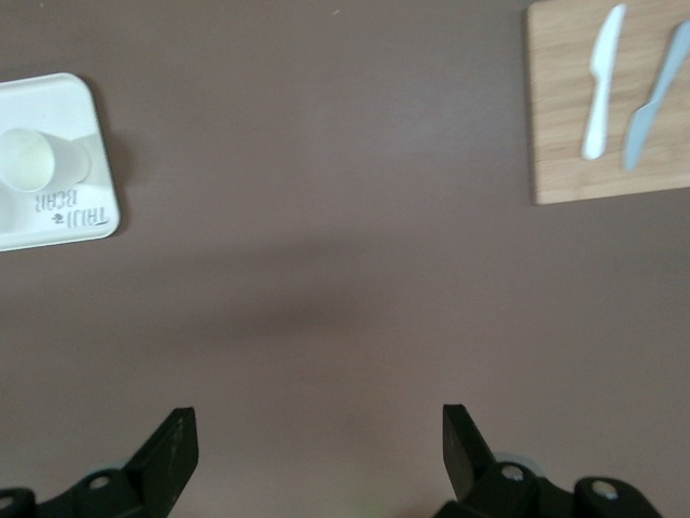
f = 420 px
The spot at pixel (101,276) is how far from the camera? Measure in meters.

0.609m.

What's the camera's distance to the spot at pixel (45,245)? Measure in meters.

0.606m.

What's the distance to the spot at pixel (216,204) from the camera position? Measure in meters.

0.576m.

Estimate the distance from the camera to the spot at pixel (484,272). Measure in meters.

0.566m.

